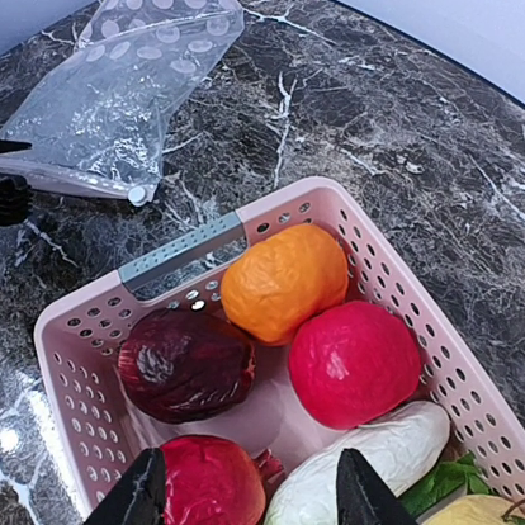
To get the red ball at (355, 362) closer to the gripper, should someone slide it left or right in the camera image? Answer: left
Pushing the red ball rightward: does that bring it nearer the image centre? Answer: no
